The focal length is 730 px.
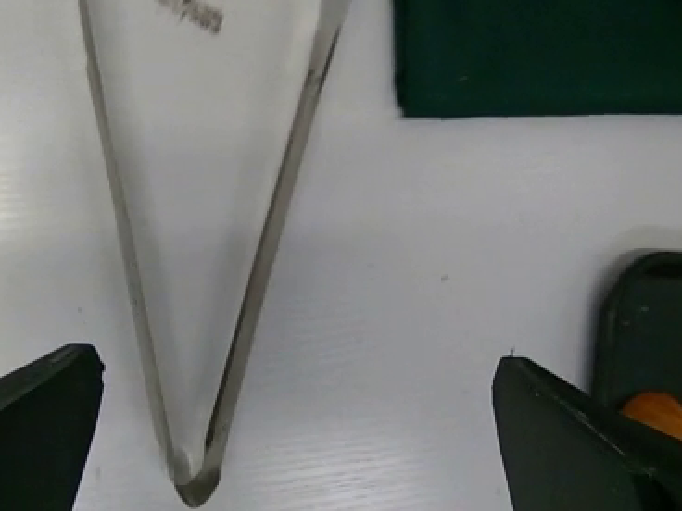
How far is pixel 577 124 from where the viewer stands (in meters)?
0.397

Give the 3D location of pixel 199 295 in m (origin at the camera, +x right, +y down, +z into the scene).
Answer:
(-0.063, 0.018, 0.323)

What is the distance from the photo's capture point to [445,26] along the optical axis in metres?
0.351

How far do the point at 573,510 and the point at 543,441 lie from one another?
0.61 inches

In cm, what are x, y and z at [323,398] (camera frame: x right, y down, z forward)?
(-0.9, 6.9, 35.0)

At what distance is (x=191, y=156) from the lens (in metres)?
0.319

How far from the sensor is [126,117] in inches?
12.11

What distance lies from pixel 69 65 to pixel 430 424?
0.789ft

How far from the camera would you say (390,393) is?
36.3 centimetres

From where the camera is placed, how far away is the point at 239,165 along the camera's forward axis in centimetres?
32.7

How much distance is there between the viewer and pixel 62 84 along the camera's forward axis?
0.975 ft

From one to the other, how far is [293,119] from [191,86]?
0.048 metres

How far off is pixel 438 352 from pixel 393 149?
0.105 m

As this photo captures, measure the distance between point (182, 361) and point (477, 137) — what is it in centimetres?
18.3

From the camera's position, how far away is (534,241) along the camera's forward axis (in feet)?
1.283

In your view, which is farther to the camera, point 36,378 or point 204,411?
point 204,411

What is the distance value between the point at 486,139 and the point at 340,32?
0.306 feet

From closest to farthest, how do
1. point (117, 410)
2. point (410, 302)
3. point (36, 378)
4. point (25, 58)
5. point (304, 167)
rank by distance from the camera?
point (36, 378) < point (25, 58) < point (117, 410) < point (304, 167) < point (410, 302)

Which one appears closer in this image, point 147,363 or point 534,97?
point 147,363

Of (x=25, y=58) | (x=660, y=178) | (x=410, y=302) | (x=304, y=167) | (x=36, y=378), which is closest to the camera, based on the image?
(x=36, y=378)

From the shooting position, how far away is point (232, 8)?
322 mm

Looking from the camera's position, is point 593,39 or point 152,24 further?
point 593,39

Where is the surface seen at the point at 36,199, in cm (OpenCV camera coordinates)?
(-12.5, -2.3, 29.5)
